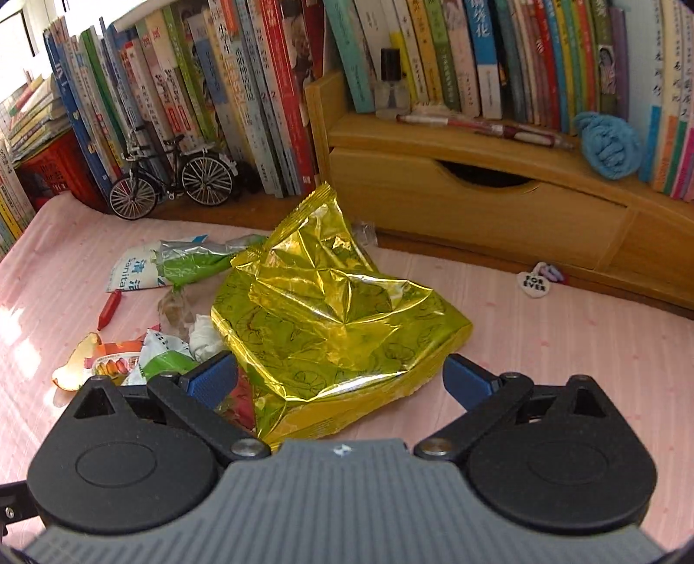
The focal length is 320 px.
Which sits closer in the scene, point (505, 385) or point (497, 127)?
point (505, 385)

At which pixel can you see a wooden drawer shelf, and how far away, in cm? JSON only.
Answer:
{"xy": [499, 208], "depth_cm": 21.6}

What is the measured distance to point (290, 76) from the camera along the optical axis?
0.652 ft

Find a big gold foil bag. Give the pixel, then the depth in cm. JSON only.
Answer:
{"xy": [330, 317], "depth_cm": 19.8}

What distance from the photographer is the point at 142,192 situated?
1.088ft

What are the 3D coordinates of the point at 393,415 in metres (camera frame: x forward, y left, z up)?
(0.178, -0.029, -0.082)

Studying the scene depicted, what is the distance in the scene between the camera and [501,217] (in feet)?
0.722

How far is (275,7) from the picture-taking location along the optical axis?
6.18 inches

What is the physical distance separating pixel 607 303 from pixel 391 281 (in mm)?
189

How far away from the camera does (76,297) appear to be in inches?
10.65

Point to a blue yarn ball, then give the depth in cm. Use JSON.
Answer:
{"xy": [607, 145], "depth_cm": 14.2}

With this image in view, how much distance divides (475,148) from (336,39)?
0.443 ft

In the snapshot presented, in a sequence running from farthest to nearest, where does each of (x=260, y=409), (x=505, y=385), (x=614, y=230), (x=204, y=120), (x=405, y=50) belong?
1. (x=204, y=120)
2. (x=405, y=50)
3. (x=614, y=230)
4. (x=260, y=409)
5. (x=505, y=385)

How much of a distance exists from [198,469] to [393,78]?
26.2cm

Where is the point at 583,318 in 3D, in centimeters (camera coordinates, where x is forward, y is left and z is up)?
(19.8, -18.5, -3.2)

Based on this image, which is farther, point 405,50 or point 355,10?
point 405,50

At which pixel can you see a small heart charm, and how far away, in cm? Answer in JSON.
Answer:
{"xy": [536, 284], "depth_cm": 22.1}

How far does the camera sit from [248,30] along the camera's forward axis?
7.89 inches

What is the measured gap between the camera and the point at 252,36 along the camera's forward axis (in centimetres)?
20.7

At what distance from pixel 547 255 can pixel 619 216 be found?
0.072 m

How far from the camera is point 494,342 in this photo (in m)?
0.199
